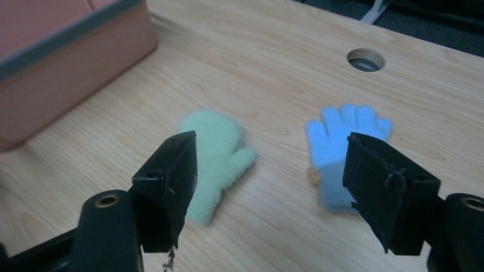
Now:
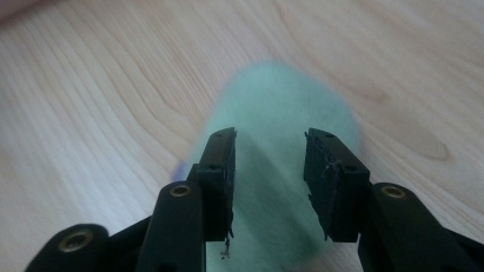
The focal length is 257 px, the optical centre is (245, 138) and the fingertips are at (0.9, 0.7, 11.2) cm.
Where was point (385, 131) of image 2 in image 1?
[259, 129]
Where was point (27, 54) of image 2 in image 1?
[66, 137]
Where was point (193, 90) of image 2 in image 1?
[164, 132]
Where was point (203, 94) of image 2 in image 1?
[169, 133]
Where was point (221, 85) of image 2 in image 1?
[177, 126]
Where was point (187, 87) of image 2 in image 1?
[160, 132]
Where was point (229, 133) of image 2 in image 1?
[185, 137]
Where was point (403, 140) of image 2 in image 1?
[268, 130]
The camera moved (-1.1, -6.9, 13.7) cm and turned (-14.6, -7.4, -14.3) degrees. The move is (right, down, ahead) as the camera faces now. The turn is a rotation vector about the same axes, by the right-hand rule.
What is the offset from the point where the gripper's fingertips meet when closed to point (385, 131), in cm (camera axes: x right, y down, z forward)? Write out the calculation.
Same point in image 1: (259, 129)
Lens distortion: small
Without the rotation = (259, 129) rotated by (14.6, 7.4, 14.3) degrees = (304, 70)
Parallax in x = 304 − 385 = -81 px
Pixels from centre = 304 − 245 = 59 px
Depth = (focal length × move right − pixels from centre × move ahead) ÷ parallax = (257 × (-1.1) − 59 × 13.7) ÷ (-81) = (-282.7 − 808.3) ÷ (-81) = -1091 ÷ (-81) = 13.5 cm
Right of the camera = (x − centre x) × depth ÷ focal length = (385 − 245) × 13.5 ÷ 257 = 7.4 cm
Down from the camera = (y − centre y) × depth ÷ focal length = (131 − 138) × 13.5 ÷ 257 = -0.4 cm
From the fingertips = (right, down, depth) − fingertips = (7.4, -0.4, 13.5) − (0.9, 0.7, 11.2) = (6.5, -1.1, 2.3) cm
If I closed now, would that point be between the fingertips? no
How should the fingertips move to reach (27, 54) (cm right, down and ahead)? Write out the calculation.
Same point in image 1: (66, 137)
Lens distortion: small
Without the rotation = (66, 137) rotated by (14.6, 7.4, 14.3) degrees = (117, 33)
Parallax in x = 117 − 27 = 90 px
Pixels from centre = 117 − 245 = -128 px
Depth = (focal length × move right − pixels from centre × move ahead) ÷ parallax = (257 × (-1.1) − (-128) × 13.7) ÷ 90 = (-282.7 − (-1753.6)) ÷ 90 = 1470.9 ÷ 90 = 16.3 cm
Right of the camera ≈ -14.0 cm
Down from the camera ≈ -5.4 cm
From the fingertips = (right, down, depth) − fingertips = (-14.0, -5.4, 16.3) − (0.9, 0.7, 11.2) = (-14.9, -6.1, 5.1) cm
If I closed now, would that point be between the fingertips? no
